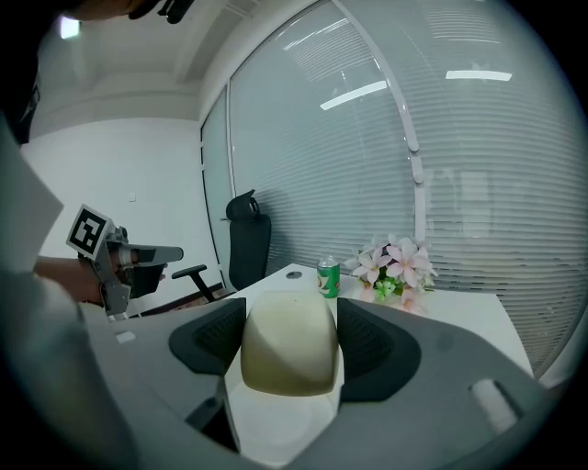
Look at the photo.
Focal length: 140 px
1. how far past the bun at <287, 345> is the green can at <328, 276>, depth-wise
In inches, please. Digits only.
11.8
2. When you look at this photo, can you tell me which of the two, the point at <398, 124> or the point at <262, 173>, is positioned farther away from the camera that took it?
point at <262, 173>
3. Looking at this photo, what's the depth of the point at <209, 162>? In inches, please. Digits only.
52.6
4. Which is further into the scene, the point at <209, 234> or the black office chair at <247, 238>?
point at <209, 234>
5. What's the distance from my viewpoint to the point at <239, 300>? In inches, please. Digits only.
3.3
